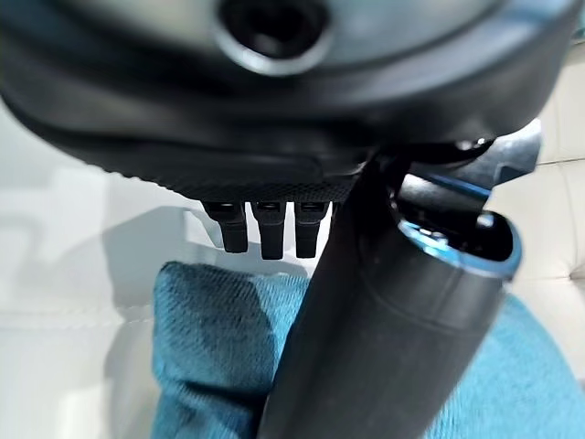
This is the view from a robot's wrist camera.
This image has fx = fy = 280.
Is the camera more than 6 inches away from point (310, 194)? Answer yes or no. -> no
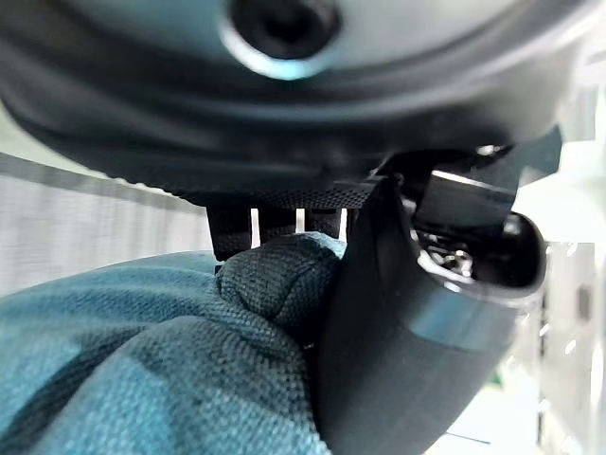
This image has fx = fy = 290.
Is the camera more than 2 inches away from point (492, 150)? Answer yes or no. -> yes
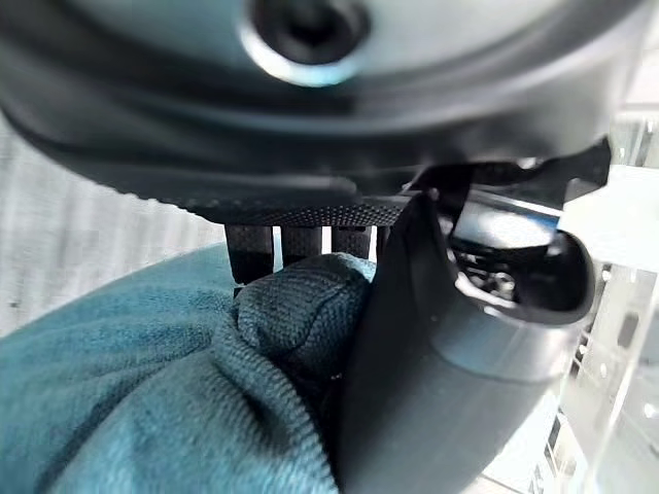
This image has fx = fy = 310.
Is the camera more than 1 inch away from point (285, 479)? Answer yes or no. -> yes
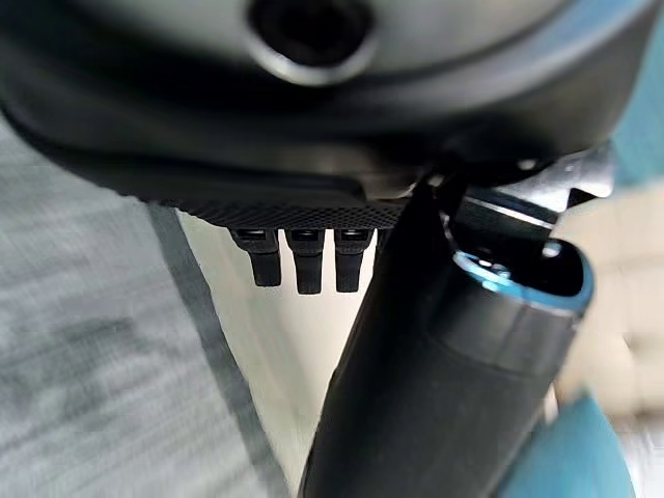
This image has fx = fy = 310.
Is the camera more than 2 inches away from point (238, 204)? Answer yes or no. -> yes
